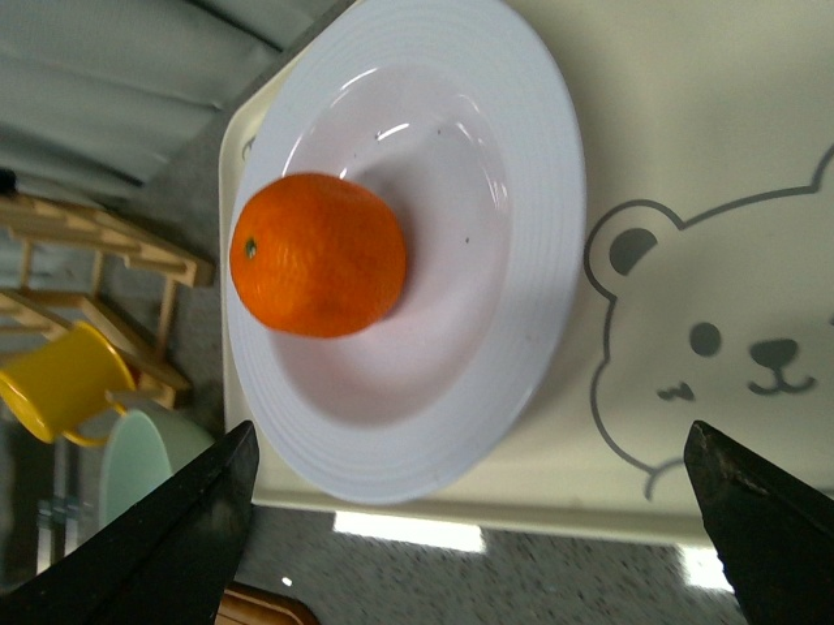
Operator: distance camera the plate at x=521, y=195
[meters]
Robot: 0.177
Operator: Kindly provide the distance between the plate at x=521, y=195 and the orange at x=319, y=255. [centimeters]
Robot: 7.6
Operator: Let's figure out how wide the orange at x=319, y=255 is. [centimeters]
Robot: 7.2
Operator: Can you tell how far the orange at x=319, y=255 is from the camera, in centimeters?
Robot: 19.3
